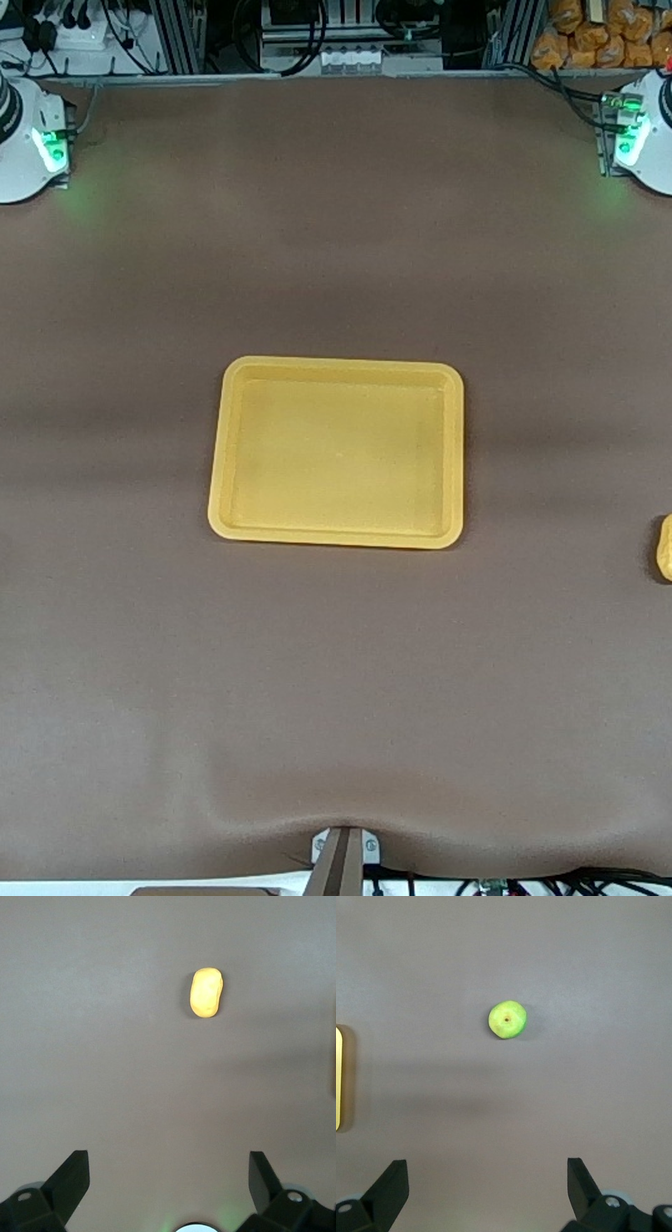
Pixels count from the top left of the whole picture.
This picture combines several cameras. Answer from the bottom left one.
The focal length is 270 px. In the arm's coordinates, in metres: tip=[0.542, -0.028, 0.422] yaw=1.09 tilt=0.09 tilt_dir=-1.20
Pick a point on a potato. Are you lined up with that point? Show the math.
Potato: pixel (205, 992)
Going straight down, the gripper lands at: (193, 1064)
Gap right in the picture ≈ 0.026 m
Gap up in the picture ≈ 0.144 m
Picture right, in the arm's axes = (cos(yaw), sin(yaw)) = (cos(1.09), sin(1.09)) = (0.462, 0.887)
Picture up, in the arm's axes = (-sin(yaw), cos(yaw)) = (-0.887, 0.462)
Move = gap right × picture right + gap up × picture up = 0.026 × (0.462, 0.887) + 0.144 × (-0.887, 0.462) = (-0.116, 0.090) m
New position = tip + move = (0.542, -0.028) + (-0.116, 0.090) = (0.426, 0.062) m
Length of the move = √((-0.116)² + 0.090²) = 0.147 m
Lined up (within 0.02 m)? 0.147 ≥ 0.02, so no
